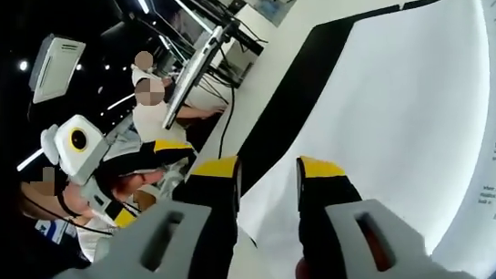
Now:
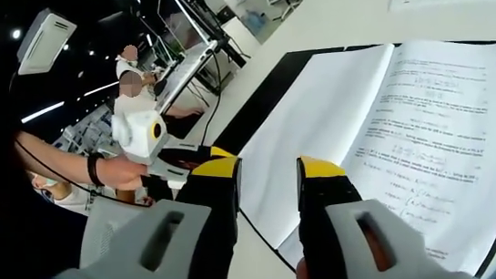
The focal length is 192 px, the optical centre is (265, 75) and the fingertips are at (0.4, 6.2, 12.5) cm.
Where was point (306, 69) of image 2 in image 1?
[352, 40]
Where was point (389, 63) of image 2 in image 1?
[485, 16]
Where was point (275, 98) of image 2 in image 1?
[321, 80]
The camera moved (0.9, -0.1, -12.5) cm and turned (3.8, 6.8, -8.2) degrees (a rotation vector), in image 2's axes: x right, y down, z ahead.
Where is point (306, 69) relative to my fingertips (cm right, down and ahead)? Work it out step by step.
Match in image 1: (352, 40)
Lens distortion: too large to triangulate
Depth ≈ 36.9 cm
Right of the camera = (x - centre x) * depth / focal length = (306 - 265) * 36.9 / 192 = 7.9 cm
Down from the camera = (y - centre y) * depth / focal length = (69 - 75) * 36.9 / 192 = -1.2 cm
Offset = (right, down, depth) - fingertips = (7.9, -1.2, 36.9) - (0.4, 6.2, 12.5) = (7.5, -7.4, 24.4) cm
Is that point where the fingertips would close? no
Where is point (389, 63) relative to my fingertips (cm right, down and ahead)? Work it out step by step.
Match in image 1: (485, 16)
Lens distortion: too large to triangulate
Depth ≈ 21.8 cm
Right of the camera ≈ 16.7 cm
Down from the camera ≈ -1.7 cm
Offset = (right, down, depth) - fingertips = (16.7, -1.7, 21.8) - (0.4, 6.2, 12.5) = (16.3, -7.9, 9.3) cm
Is that point where the fingertips would close? no
